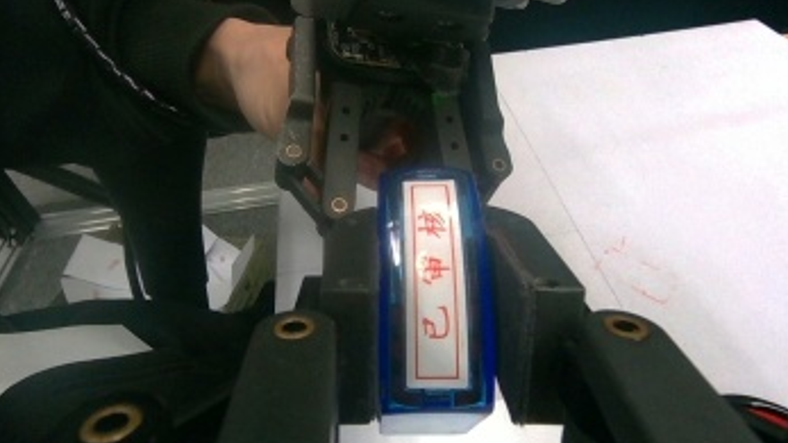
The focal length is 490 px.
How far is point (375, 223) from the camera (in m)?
0.099
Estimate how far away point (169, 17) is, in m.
0.253
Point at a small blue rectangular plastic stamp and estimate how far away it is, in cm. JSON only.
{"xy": [437, 355], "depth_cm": 8.5}
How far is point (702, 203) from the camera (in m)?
0.332
